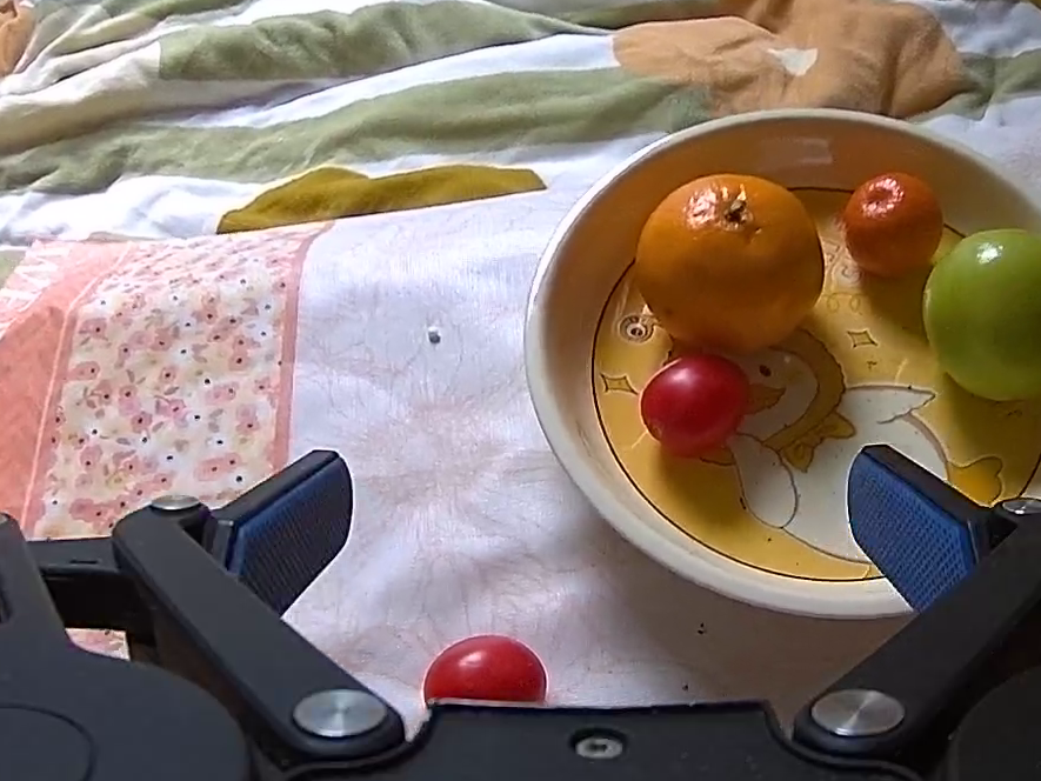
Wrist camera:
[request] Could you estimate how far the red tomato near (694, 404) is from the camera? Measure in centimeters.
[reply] I'd estimate 26.5 centimeters.
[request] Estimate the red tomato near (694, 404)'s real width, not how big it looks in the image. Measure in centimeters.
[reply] Around 3.4 centimeters, I'd say.
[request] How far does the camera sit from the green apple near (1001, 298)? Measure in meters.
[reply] Approximately 0.252 meters.
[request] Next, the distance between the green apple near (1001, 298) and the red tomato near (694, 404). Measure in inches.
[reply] Somewhere around 4.0 inches.
